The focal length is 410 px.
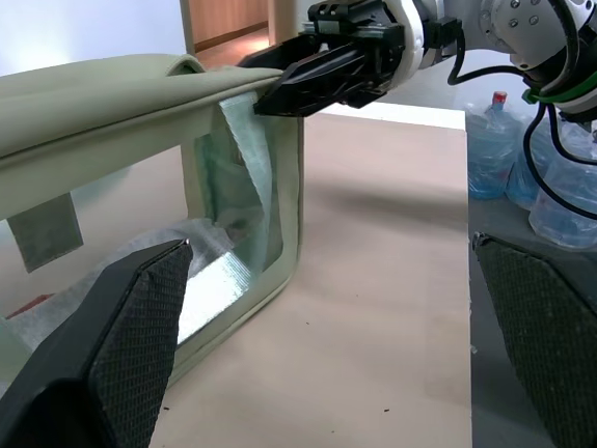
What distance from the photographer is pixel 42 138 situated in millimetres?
130

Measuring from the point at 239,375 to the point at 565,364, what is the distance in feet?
0.651

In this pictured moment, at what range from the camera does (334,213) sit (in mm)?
389

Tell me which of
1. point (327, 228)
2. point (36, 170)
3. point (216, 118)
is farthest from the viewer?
point (327, 228)

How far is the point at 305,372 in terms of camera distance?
240 mm

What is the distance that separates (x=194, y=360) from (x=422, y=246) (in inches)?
8.16

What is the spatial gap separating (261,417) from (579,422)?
7.09 inches

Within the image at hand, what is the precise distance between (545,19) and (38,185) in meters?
0.300

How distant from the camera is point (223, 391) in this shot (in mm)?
229

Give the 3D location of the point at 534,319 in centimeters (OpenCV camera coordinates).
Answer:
(4.4, 1.8, 7.6)

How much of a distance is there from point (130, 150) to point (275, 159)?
102mm

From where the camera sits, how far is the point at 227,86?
0.199 meters

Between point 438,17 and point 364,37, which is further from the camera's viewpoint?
point 438,17

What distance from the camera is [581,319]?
0.207 feet

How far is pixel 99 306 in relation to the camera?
0.067 meters

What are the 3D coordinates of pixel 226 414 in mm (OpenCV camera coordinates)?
(-38, 102, 217)

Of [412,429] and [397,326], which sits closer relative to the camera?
[412,429]

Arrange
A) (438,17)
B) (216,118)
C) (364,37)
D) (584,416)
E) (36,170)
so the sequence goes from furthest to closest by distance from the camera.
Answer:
(438,17)
(364,37)
(216,118)
(36,170)
(584,416)

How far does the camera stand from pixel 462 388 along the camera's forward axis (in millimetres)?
234

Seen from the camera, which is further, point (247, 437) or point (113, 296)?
point (247, 437)

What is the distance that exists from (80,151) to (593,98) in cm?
32.2

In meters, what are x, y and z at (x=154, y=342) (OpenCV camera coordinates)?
(-0.027, 0.022, 0.077)

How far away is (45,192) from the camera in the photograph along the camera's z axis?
0.137 metres
